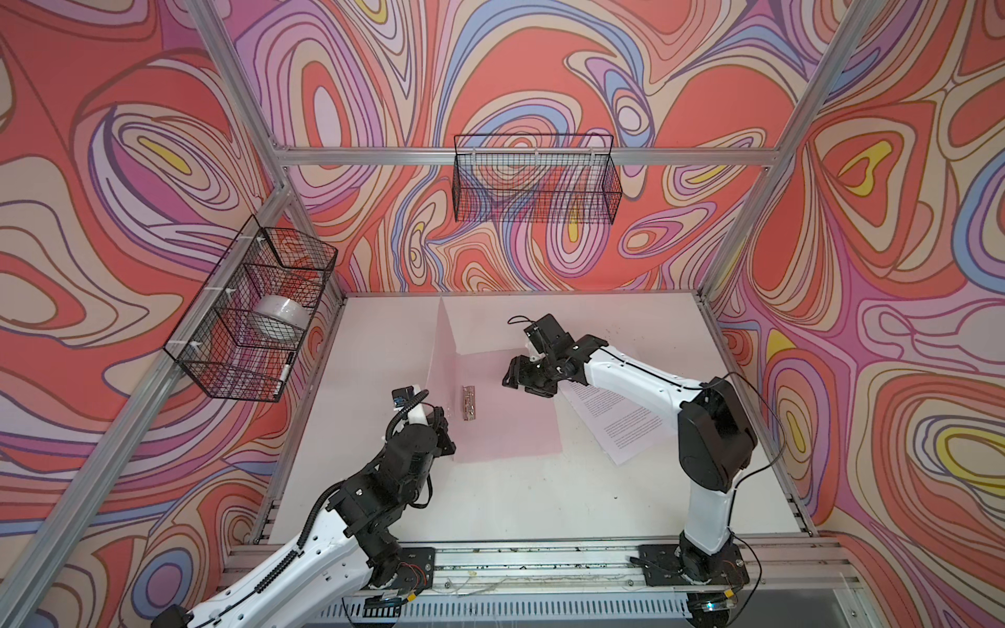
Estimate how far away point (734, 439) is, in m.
0.52
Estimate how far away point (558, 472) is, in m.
0.88
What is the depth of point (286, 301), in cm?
76.5
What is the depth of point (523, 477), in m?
0.86
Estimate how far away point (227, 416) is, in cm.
77.4
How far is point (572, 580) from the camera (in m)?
0.74
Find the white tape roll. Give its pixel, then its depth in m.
(276, 315), 0.721 m
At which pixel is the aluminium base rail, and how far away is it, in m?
(591, 580), 0.735 m
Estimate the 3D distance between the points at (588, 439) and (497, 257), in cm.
59.9
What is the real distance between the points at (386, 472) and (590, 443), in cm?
51.9
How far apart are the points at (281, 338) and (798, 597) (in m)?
1.12
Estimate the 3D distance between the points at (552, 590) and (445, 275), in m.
0.88
